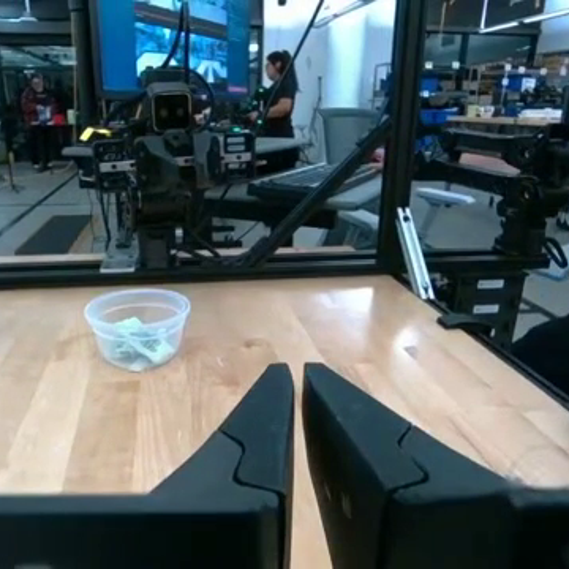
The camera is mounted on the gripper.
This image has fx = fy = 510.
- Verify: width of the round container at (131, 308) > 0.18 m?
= No.
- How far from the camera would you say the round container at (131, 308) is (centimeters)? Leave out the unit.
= 57.0
